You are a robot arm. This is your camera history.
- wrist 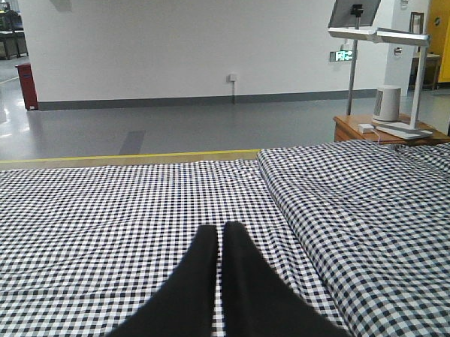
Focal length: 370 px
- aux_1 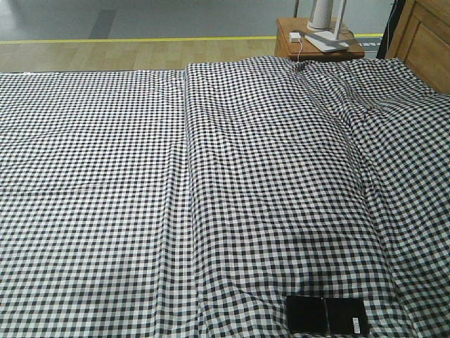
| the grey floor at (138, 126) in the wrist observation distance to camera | 388.4 centimeters. |
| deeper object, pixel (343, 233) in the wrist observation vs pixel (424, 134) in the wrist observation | Pixel (424, 134) in the wrist observation. |
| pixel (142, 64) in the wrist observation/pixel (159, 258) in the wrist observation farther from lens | Pixel (142, 64) in the wrist observation. |
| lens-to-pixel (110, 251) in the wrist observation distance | 93.2 centimeters. |
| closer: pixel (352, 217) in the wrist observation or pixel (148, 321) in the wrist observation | Pixel (148, 321) in the wrist observation. |
